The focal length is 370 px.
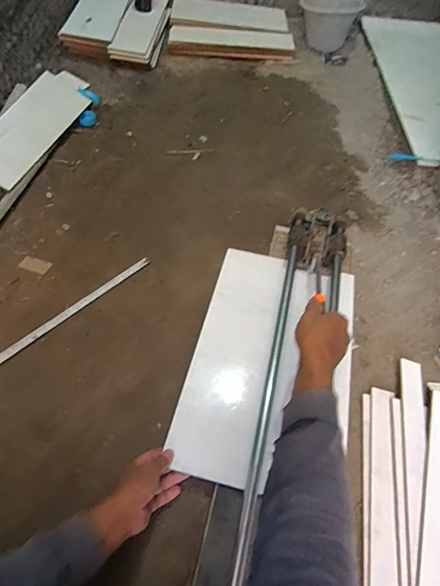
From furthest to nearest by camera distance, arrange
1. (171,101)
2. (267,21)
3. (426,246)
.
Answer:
1. (267,21)
2. (171,101)
3. (426,246)

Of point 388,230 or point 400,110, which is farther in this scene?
point 400,110

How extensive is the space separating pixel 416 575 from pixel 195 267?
2.289 feet

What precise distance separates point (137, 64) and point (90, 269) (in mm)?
1044

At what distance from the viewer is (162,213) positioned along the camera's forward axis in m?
1.048

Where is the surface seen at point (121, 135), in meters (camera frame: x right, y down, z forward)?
(-0.326, -0.526, 1.243)

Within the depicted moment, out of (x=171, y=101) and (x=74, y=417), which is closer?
(x=74, y=417)

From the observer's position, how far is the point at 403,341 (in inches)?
32.81

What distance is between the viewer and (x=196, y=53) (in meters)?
1.588

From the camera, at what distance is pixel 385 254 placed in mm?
995

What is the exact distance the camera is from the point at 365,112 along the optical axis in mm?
1399

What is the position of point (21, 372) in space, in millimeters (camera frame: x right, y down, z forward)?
(-388, 157, 731)

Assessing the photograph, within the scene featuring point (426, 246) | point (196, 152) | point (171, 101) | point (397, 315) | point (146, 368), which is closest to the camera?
point (146, 368)

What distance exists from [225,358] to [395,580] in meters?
0.432

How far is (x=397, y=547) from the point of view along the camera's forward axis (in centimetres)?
58.1

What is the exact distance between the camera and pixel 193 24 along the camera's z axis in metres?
1.706

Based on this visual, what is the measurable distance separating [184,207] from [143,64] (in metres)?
0.807

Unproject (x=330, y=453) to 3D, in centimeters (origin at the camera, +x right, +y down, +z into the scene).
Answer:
(11.3, 16.5, 38.4)

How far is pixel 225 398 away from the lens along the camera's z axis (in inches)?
28.03

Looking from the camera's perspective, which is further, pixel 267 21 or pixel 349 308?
pixel 267 21

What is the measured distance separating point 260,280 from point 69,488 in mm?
542

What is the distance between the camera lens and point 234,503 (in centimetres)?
59.1

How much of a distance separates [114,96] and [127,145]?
30.6 centimetres
